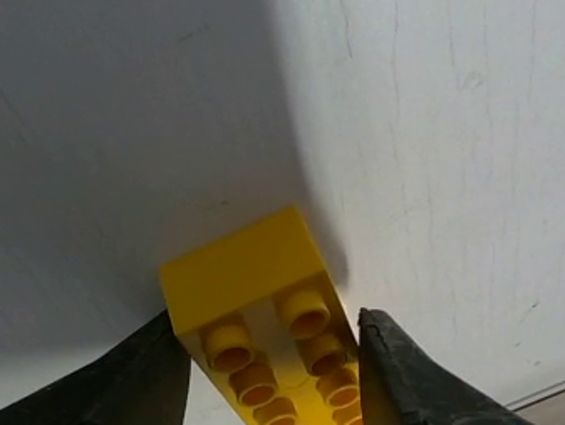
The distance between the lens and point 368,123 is 129 mm.
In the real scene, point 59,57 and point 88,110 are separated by 10 mm, point to point.
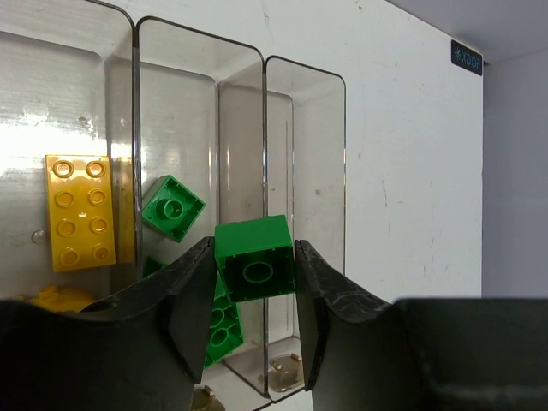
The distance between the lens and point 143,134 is 225 mm.
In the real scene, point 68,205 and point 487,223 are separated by 658 mm, point to point.
